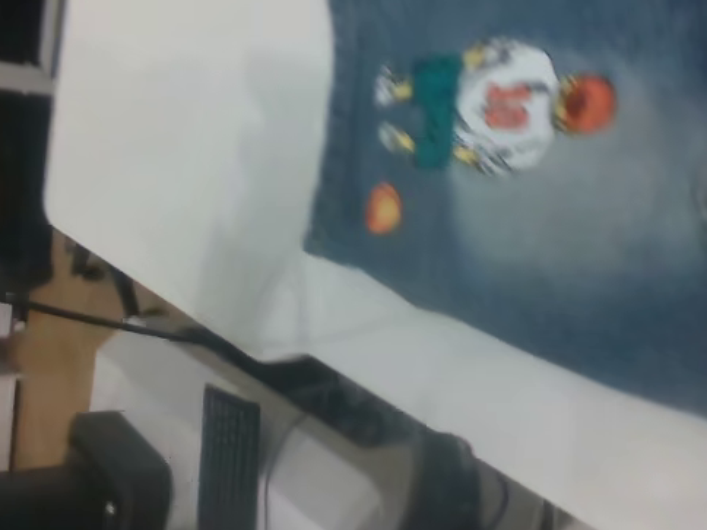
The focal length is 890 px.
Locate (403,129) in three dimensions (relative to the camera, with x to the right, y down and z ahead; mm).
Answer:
(25, -68, 444)

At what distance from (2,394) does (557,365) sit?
2.905m

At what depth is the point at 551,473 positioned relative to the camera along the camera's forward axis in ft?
1.353

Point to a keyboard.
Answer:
[230,484]

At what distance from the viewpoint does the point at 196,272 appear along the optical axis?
2.038 feet

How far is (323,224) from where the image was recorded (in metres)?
0.501

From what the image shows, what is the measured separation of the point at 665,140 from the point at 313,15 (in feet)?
0.823

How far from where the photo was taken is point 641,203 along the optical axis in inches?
13.50

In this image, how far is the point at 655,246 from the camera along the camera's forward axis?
0.339m

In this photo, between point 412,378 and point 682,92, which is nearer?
point 682,92

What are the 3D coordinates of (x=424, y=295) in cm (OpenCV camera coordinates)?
(3.5, 1.5, 43.3)

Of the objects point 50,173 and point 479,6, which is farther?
point 50,173

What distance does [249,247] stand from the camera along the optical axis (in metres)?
0.572

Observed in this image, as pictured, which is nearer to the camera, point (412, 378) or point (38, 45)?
point (412, 378)

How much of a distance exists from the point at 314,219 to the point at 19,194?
1.555 metres

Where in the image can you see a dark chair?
(94,511)

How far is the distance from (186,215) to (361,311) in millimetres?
193

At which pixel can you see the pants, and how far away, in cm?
[574, 161], 36.3 cm

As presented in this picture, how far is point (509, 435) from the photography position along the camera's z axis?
0.426 m

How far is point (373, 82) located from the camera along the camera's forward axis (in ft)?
1.525
